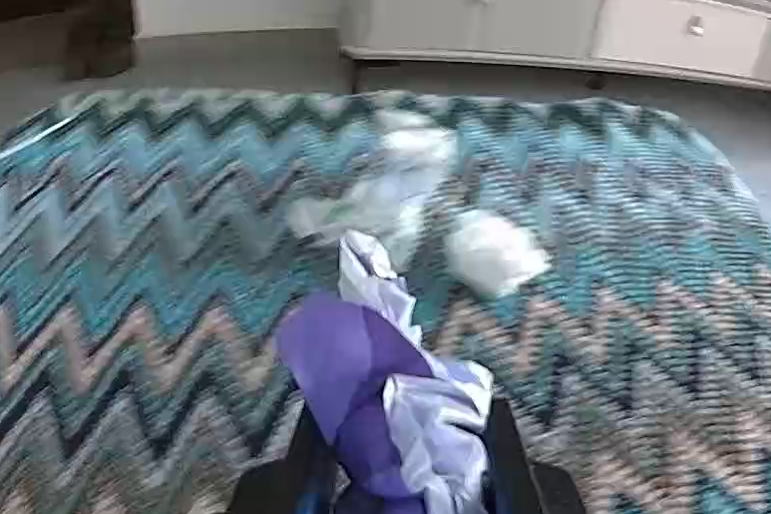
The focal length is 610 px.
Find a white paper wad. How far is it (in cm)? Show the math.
Pixel: (497, 255)
Edge pixels: (455, 221), (526, 281)
Apparent size = √((526 - 455)² + (281 - 221)²) = 93 px
True size ≈ 5.2 cm
Depth = focal length · true size / apparent size = 610 · 5.2 / 93 = 34.1 cm
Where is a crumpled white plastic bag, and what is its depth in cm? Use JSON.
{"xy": [377, 193], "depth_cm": 33.2}
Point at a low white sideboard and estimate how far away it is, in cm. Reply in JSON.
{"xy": [596, 23], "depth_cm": 146.1}
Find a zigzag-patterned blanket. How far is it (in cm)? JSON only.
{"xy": [98, 342], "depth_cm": 27.5}
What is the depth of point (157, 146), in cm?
41.4
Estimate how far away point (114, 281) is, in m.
0.308
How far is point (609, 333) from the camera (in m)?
0.312
